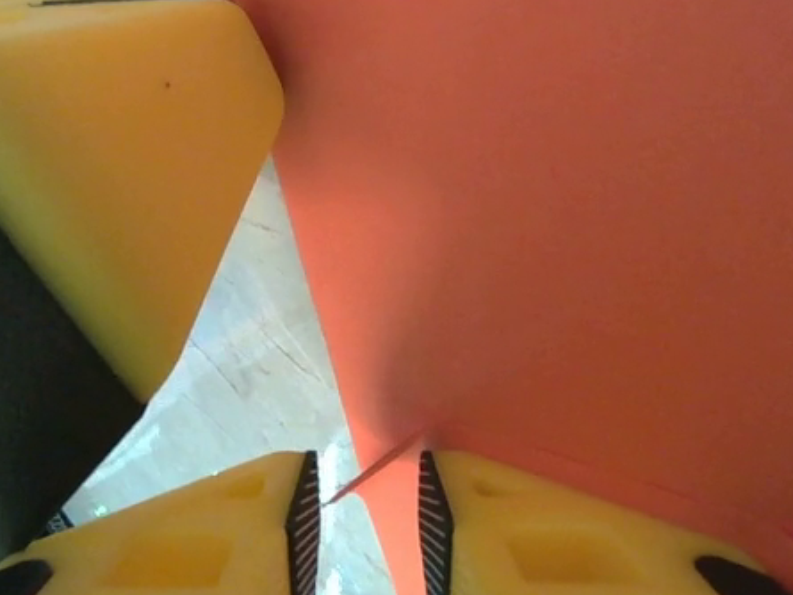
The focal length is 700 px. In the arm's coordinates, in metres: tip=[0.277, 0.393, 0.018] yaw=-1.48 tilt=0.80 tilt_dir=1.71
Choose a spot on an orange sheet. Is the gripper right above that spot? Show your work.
Orange sheet: at (603, 45)
Where the gripper would land: (412, 451)
Error right in the picture ≈ 0.020 m
Error up in the picture ≈ 0.061 m
Picture right, in the arm's axes = (cos(yaw), sin(yaw)) = (cos(-1.48), sin(-1.48)) = (0.091, -0.996)
Picture up, in the arm's axes = (-sin(yaw), cos(yaw)) = (0.996, 0.091)
Move = error right × picture right + error up × picture up = 0.020 × (0.091, -0.996) + 0.061 × (0.996, 0.091) = (0.063, -0.014) m
Target = tip + move = (0.277, 0.393) + (0.063, -0.014) = (0.340, 0.379) m
Length of the move = √(0.063² + (-0.014)²) = 0.065 m
Lined up (within 0.02 m)? 0.065 ≥ 0.02, so no
